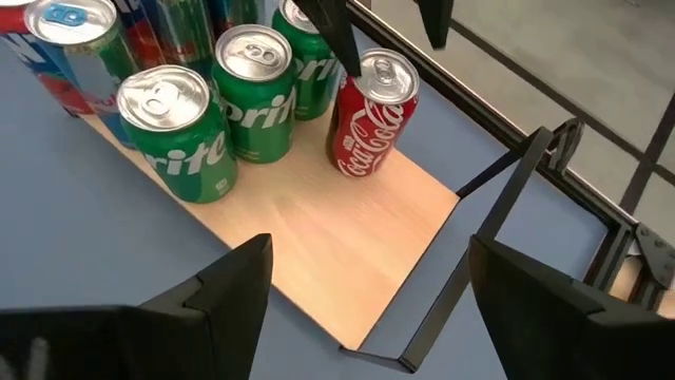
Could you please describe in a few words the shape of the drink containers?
Upright cylinders
Say the depth of the surface at 343,24. Use centimetres.
20.8 cm
Estimate the camera's range to the surface at 232,112. Use centimetres.
26.9 cm
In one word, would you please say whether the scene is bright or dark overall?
Bright
Distance from the green cans at 254,106 to the surface at 343,24? Use centimetres.
9.2 cm
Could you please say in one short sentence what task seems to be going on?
A robot or hand-held gripper seems to be handling or arranging drink cans on a wooden shelf.
What's the camera's distance to the green cans at 254,106? Use centimetres.
25.9 cm
